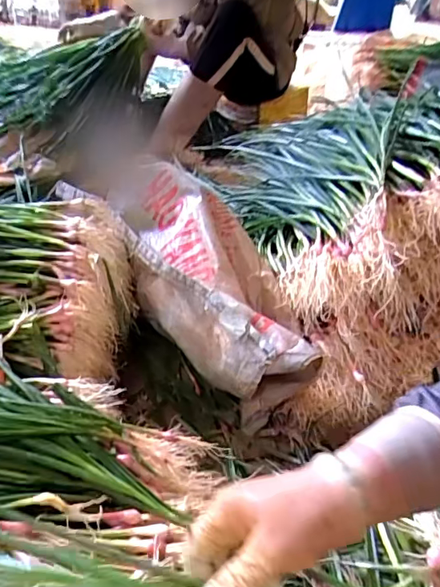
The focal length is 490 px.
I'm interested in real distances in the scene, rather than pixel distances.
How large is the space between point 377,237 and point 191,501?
15.30 inches

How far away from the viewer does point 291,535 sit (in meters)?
0.265

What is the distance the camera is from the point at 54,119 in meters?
1.494

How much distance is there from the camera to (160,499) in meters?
0.490

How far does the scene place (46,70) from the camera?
5.027ft

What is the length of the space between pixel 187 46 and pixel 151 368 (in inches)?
52.68

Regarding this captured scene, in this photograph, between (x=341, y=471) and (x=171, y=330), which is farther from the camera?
(x=171, y=330)

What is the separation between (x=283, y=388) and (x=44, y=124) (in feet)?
3.955

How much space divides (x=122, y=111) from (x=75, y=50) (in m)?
0.252

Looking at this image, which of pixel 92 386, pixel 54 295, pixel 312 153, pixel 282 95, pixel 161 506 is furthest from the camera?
pixel 282 95

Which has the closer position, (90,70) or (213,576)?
(213,576)

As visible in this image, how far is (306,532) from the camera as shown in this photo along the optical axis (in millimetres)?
266

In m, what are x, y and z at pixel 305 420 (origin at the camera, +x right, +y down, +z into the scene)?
(0.115, 0.173, 0.663)

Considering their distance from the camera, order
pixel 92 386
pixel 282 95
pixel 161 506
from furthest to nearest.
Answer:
pixel 282 95 → pixel 92 386 → pixel 161 506

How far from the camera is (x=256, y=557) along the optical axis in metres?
0.263

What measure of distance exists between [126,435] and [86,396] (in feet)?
0.222

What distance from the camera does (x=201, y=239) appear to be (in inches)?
29.19

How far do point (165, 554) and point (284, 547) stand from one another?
0.648ft

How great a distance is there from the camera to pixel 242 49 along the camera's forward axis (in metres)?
1.528

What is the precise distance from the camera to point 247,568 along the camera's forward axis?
10.41 inches

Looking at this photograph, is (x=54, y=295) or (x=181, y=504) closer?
(x=181, y=504)

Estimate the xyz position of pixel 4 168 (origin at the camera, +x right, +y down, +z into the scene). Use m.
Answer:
(-0.599, -0.346, 1.358)

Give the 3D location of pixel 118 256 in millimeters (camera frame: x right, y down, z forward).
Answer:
(-148, -53, 709)
